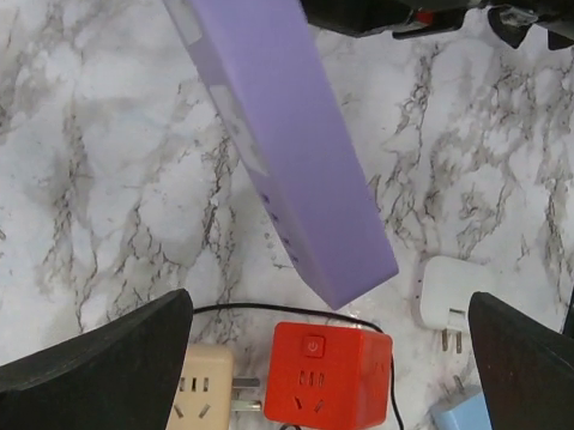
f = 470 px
Question: If the camera focused exactly on the purple power strip, would the red cube socket be blurred because it lies in front of the focus or behind the focus?
Answer: behind the focus

Question: Working right-to-left across the frame, which of the red cube socket and the purple power strip gets handled last, the red cube socket or the purple power strip?
Answer: the purple power strip

Question: Moving a pointer leftward across the image, is the red cube socket reached after the purple power strip?
Answer: no

Question: Sweeping your gaze up the frame from its lower edge, which would you notice first, the red cube socket or the purple power strip?
Answer: the red cube socket

